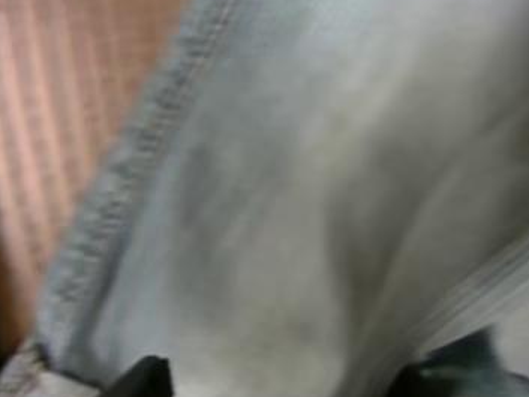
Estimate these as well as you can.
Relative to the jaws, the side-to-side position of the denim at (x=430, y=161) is 0.054 m right.
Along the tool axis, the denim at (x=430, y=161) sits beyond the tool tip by 0.086 m.
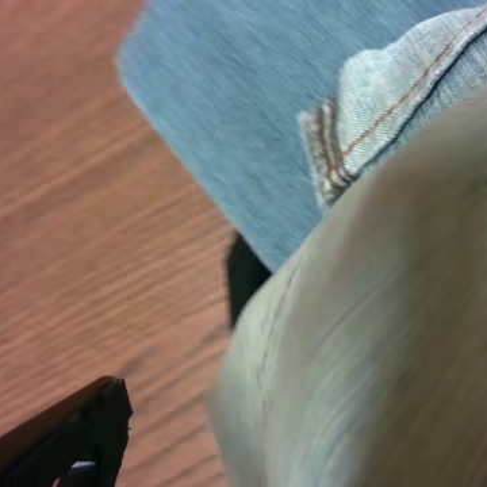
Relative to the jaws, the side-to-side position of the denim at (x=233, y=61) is 0.021 m left.
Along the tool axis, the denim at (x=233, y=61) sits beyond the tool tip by 0.082 m.
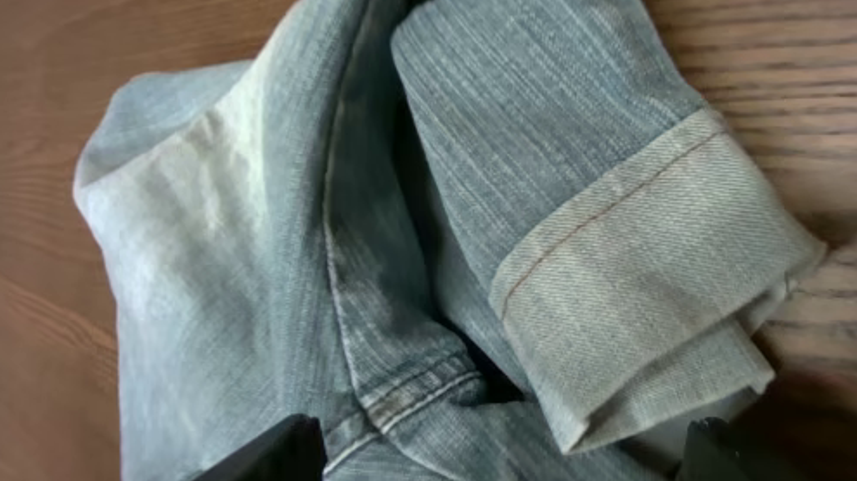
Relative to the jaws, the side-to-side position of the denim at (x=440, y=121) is 0.016 m left.
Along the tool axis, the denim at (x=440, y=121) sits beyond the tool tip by 0.068 m.
